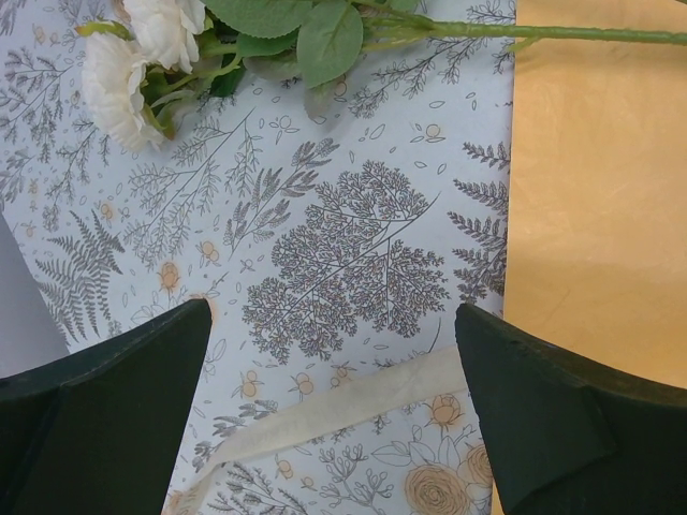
Q1. Which has more distance from the camera: the spot at pixel x=425, y=455 or the spot at pixel x=121, y=296?
(A) the spot at pixel x=121, y=296
(B) the spot at pixel x=425, y=455
A1. A

Q2. how much behind the spot at pixel x=644, y=60 is the spot at pixel x=269, y=88
(A) 4.1 centimetres
(B) 8.1 centimetres
(C) 2.1 centimetres
A2. B

Q3. Guess how far the spot at pixel x=199, y=281 is from the lens.
(A) 31.2 centimetres
(B) 19.8 centimetres
(C) 77.5 centimetres
(D) 49.2 centimetres
A3. A

